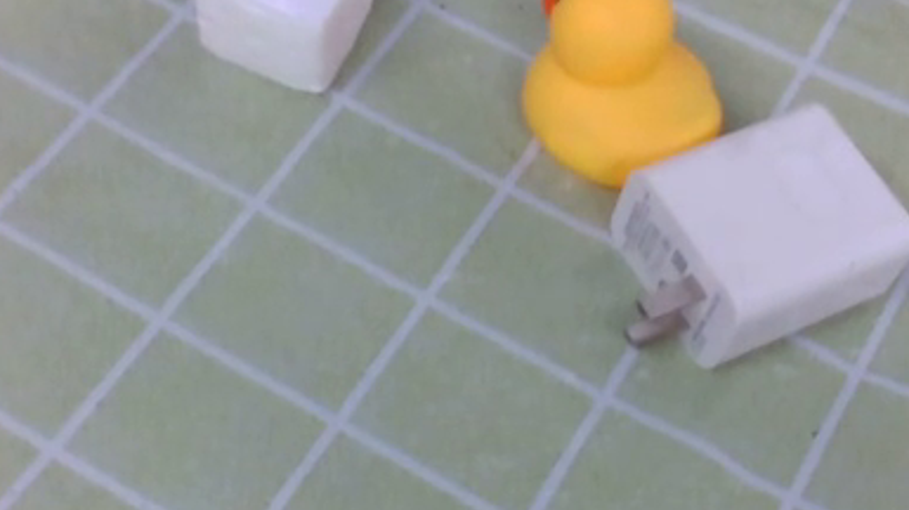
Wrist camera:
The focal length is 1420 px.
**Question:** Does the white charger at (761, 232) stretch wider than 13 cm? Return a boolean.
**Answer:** False

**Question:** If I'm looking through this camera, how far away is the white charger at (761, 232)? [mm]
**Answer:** It's about 338 mm away.

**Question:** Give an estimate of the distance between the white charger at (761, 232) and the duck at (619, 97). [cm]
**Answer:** Roughly 5.2 cm.

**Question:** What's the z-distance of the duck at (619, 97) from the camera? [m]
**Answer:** 0.360 m, roughly.

